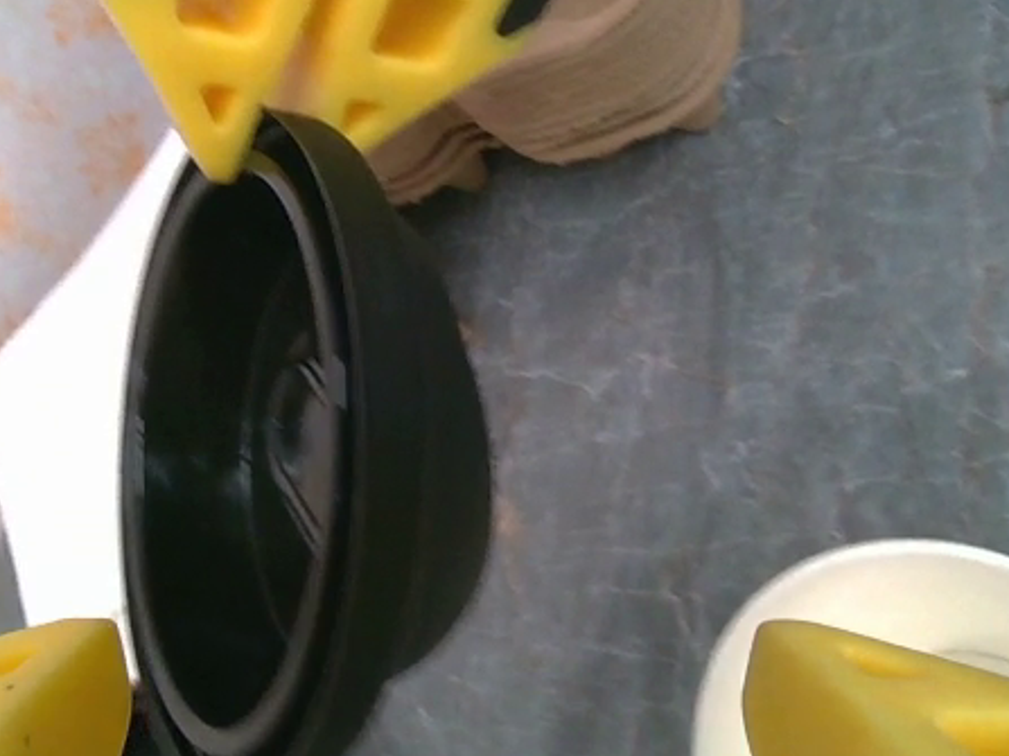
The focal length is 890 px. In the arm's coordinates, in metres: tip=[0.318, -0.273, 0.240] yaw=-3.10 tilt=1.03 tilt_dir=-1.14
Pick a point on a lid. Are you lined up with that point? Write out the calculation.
Lid: pixel (269, 441)
Going straight down, the gripper lands at: (433, 660)
Gap right in the picture ~ -0.040 m
Gap up in the picture ~ 0.038 m
Picture right, in the arm's axes = (cos(yaw), sin(yaw)) = (cos(-3.10), sin(-3.10)) = (-0.999, -0.042)
Picture up, in the arm's axes = (-sin(yaw), cos(yaw)) = (0.042, -0.999)
Move = gap right * picture right + gap up * picture up = -0.040 * (-0.999, -0.042) + 0.038 * (0.042, -0.999) = (0.042, -0.036) m
New position = tip + move = (0.318, -0.273) + (0.042, -0.036) = (0.360, -0.309) m
Distance to move = sqrt(0.042**2 + (-0.036)**2) = 0.055 m
Lined up (within 0.02 m)? 0.055 >= 0.02, so no
